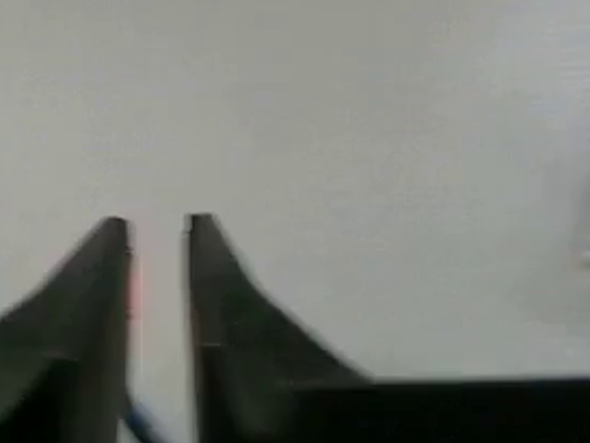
From the viewpoint of this photo, pixel (63, 314) is 10 cm away.
The distance from the camera to pixel (37, 57) is 37 cm.
The Euclidean distance from pixel (39, 344) to pixel (562, 316) measures 23 cm.
In terms of distance to the camera, between pixel (586, 173) and pixel (191, 139) the larger belongs to pixel (191, 139).
The Euclidean distance from pixel (191, 139) to pixel (368, 364) measures 11 cm.
